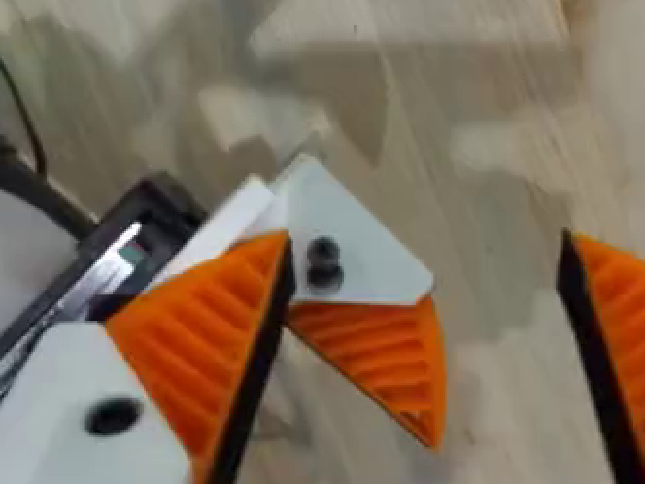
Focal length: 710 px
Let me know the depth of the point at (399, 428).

39.5 cm

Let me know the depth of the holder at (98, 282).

18.2 cm

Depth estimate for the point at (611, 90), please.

34.5 cm

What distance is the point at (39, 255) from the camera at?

18.4 cm

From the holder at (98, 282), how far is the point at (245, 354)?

5.5 cm

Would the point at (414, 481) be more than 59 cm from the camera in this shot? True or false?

false

